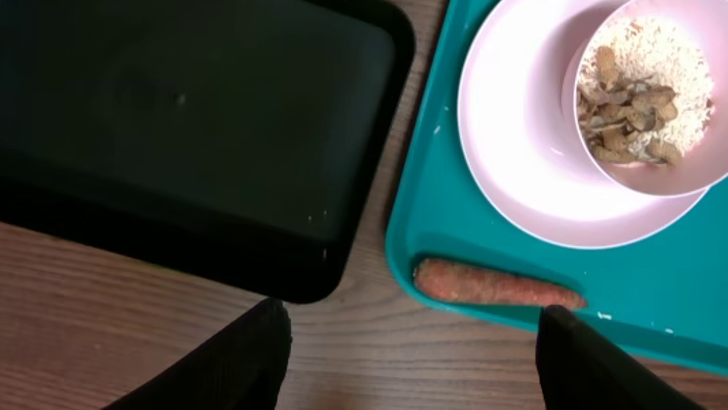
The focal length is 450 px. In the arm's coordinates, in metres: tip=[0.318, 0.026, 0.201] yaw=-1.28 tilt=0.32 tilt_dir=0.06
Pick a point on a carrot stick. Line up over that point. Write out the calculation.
Carrot stick: pixel (496, 286)
Where the gripper would land: (391, 173)
Offset right in the picture ≈ 0.069 m
Offset up in the picture ≈ -0.073 m
Picture right, in the arm's axes = (cos(yaw), sin(yaw)) = (cos(-1.28), sin(-1.28)) = (0.287, -0.958)
Picture up, in the arm's axes = (-sin(yaw), cos(yaw)) = (0.958, 0.287)
Move = offset right * picture right + offset up * picture up = 0.069 * (0.287, -0.958) + (-0.073) * (0.958, 0.287) = (-0.050, -0.087) m
Goal = tip + move = (0.318, 0.026) + (-0.050, -0.087) = (0.268, -0.061) m
Length of the move = sqrt((-0.050)^2 + (-0.087)^2) = 0.100 m
Lined up already (within 0.02 m)? 0.100 >= 0.02, so no
